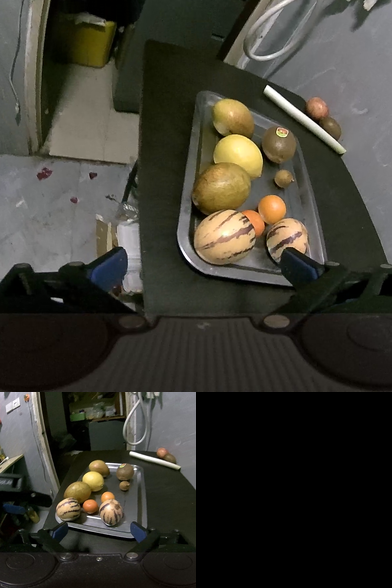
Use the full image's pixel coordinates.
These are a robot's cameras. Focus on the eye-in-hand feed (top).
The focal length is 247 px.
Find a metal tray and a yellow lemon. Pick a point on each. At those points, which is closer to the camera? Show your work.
Metal tray: at (310, 200), depth ~ 35.0 cm
Yellow lemon: at (237, 155), depth ~ 27.3 cm
Compare the depths: 27.3 < 35.0
Answer: yellow lemon
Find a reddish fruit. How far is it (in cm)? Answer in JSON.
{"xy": [317, 107], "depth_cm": 55.8}
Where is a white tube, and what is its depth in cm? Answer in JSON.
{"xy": [305, 122], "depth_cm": 51.5}
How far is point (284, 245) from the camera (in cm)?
24.8
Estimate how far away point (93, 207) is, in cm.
97.7
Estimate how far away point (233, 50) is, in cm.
79.9
